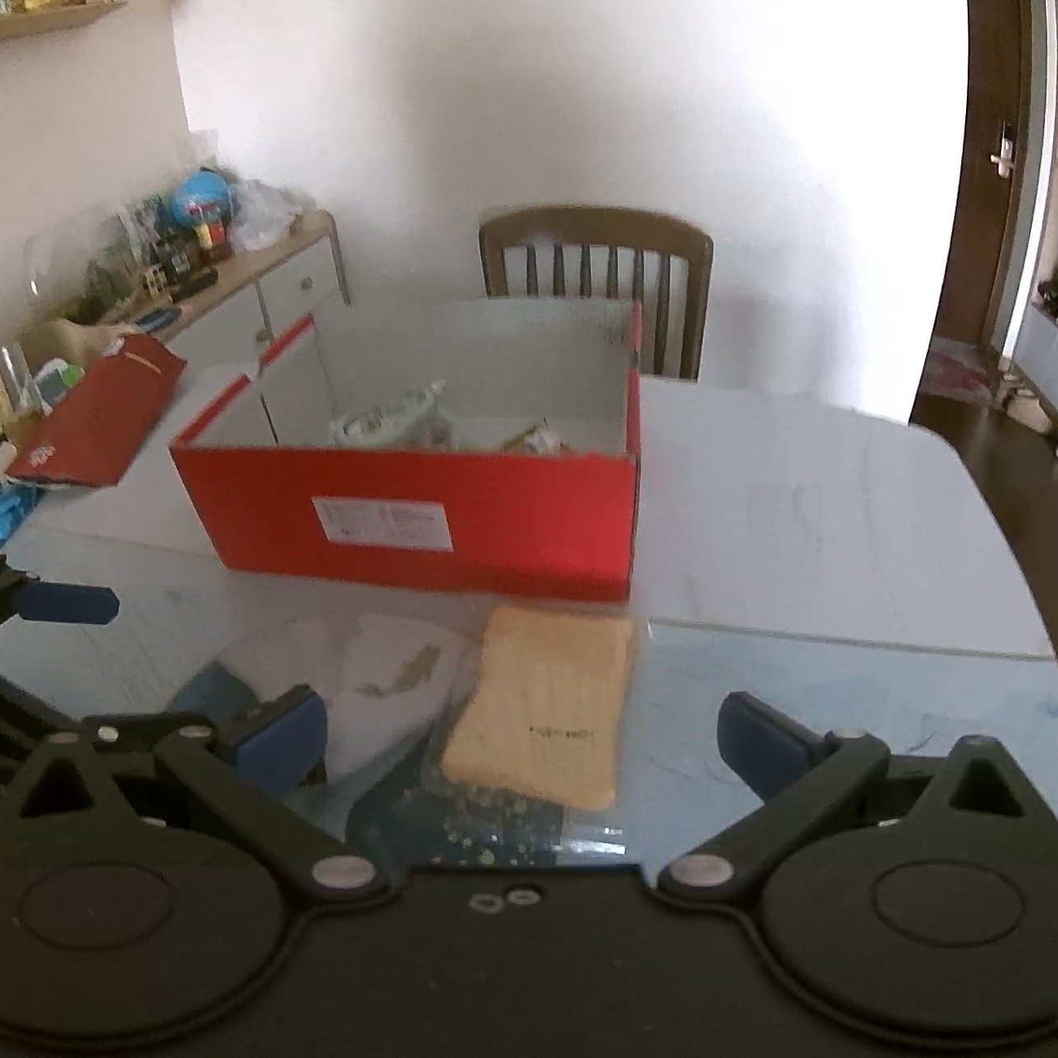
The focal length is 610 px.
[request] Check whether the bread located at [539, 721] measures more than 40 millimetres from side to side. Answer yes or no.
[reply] Yes.
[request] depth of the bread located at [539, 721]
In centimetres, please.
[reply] Depth: 27.0 centimetres.
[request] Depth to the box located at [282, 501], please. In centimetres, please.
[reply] It's 33.1 centimetres away.
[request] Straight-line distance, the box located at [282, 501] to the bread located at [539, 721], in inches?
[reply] The distance is about 7.6 inches.
